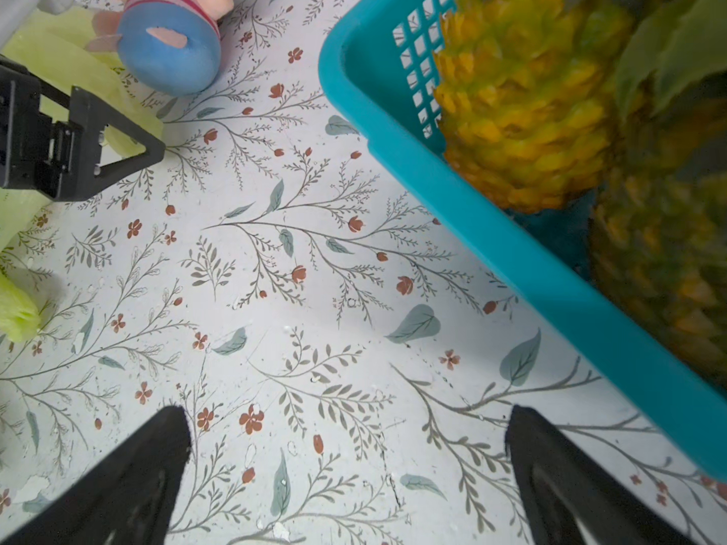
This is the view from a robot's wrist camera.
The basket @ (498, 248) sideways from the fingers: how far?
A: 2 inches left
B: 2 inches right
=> B
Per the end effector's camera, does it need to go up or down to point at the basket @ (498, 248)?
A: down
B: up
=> B
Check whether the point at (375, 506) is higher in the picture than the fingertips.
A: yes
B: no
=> B
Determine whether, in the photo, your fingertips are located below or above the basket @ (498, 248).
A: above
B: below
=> B
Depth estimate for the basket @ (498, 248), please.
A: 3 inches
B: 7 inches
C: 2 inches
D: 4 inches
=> D
